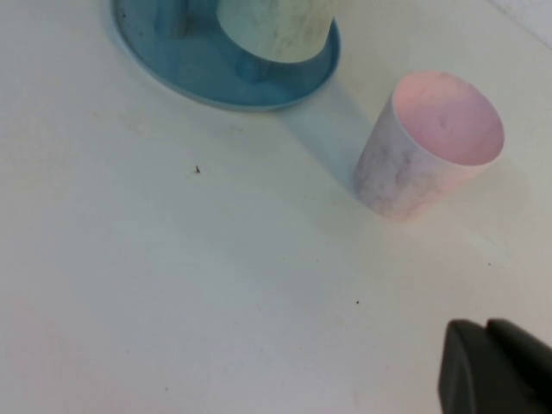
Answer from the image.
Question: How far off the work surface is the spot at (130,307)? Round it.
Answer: 0 centimetres

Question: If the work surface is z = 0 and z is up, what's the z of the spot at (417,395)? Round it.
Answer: 0 centimetres

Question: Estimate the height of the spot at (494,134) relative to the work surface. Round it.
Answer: 8 centimetres

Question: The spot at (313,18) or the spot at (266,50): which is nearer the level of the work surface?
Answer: The spot at (266,50)

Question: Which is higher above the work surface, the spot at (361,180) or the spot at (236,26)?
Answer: The spot at (236,26)

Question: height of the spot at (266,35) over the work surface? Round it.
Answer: 8 centimetres

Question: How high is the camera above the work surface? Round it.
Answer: 29 centimetres

